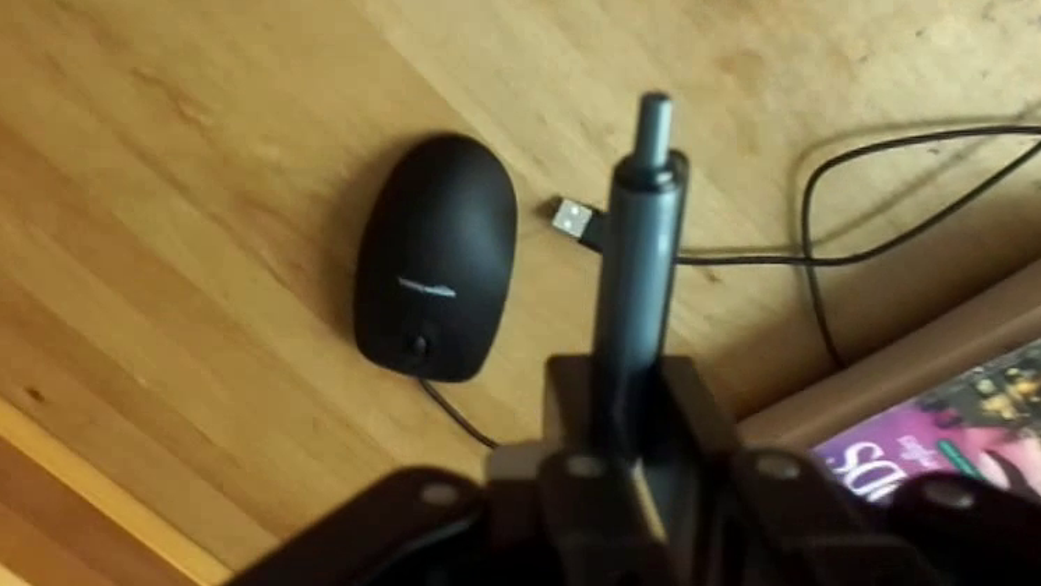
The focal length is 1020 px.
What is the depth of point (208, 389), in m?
0.474
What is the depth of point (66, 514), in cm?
46.6
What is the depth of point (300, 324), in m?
0.445
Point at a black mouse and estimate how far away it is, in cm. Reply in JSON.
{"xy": [440, 237], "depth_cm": 38.0}
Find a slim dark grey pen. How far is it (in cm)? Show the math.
Location: (650, 177)
Edge pixels: (600, 271), (671, 281)
Apparent size = sqrt((671 - 600)^2 + (281 - 271)^2) = 72 px
Actual size ≈ 1.1 cm
Distance from the camera = focal length * actual size / apparent size = 1020 * 1.1 / 72 = 15.6 cm
